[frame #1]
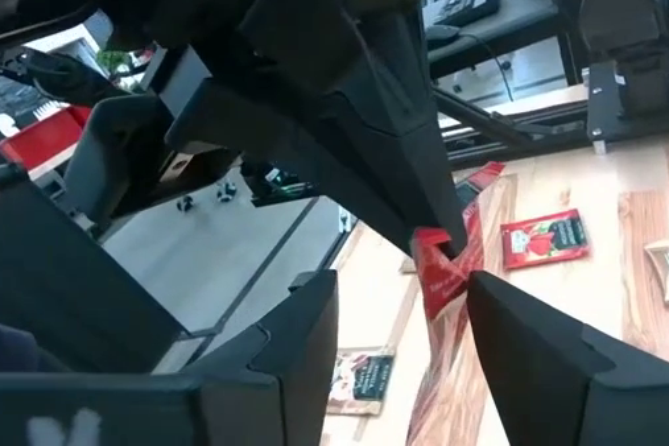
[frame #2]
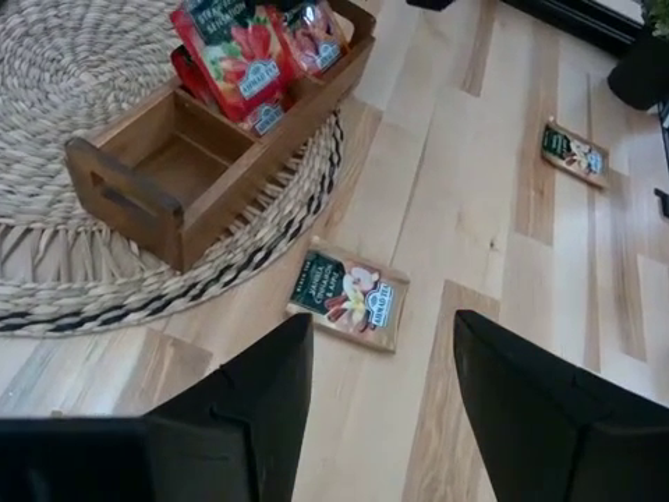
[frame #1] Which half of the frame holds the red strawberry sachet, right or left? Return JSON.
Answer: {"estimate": "right"}
